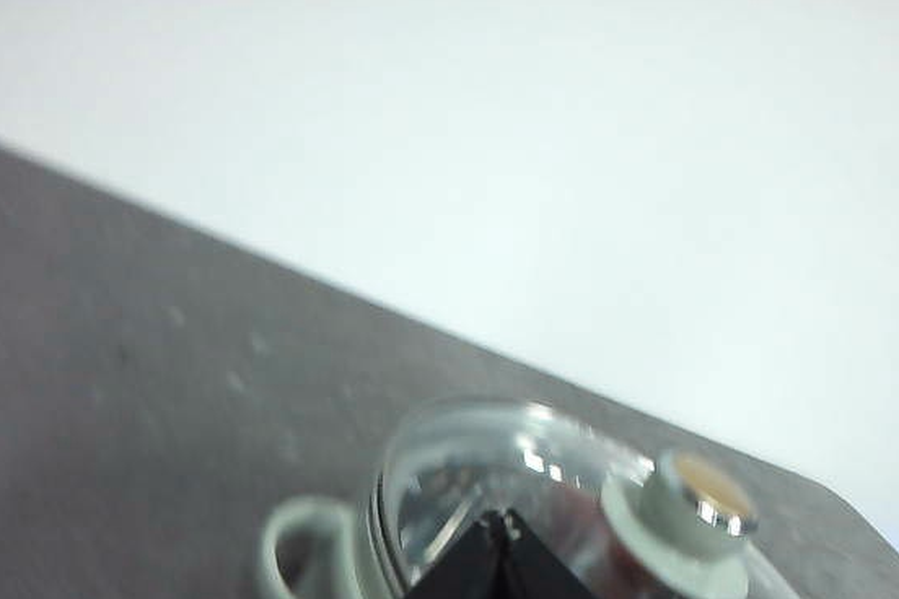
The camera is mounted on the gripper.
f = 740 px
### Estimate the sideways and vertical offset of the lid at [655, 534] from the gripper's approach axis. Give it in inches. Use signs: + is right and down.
(+2.5, +3.5)

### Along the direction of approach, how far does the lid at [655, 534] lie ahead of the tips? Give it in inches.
5.6

